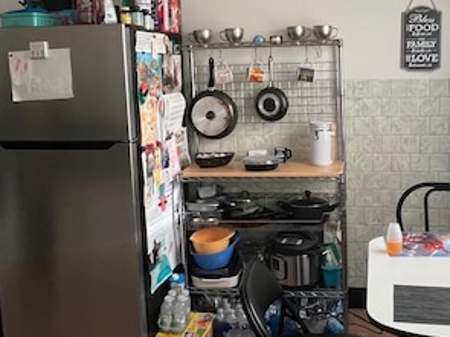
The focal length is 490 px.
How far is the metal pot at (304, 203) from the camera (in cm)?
274.4
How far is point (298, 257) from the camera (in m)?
2.625
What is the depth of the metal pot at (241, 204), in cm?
285.7
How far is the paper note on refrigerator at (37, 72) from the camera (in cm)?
226.4
